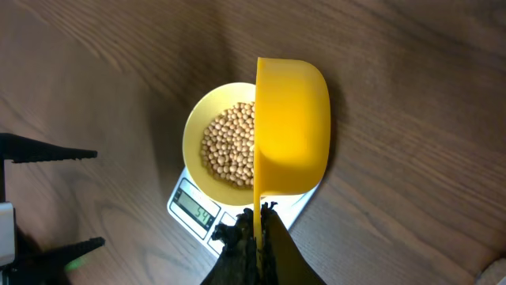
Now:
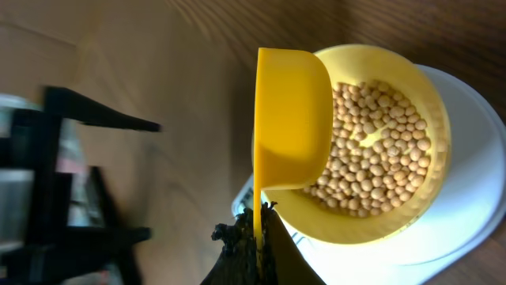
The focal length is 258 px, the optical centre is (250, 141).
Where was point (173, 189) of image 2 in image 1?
[104, 208]
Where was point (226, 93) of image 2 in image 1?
[144, 115]
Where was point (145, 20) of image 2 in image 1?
[38, 48]
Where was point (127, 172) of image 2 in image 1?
[44, 204]
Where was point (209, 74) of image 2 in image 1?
[124, 100]
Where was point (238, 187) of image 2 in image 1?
[168, 190]
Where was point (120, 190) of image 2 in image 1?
[37, 225]
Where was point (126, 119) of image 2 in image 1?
[67, 151]
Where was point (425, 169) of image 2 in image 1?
hidden
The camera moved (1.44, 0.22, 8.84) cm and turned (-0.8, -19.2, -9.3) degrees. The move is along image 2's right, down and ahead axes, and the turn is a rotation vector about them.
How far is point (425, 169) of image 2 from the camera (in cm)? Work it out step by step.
Same point in image 1: hidden, so can't triangulate
Depth by eye ≈ 15.1 cm
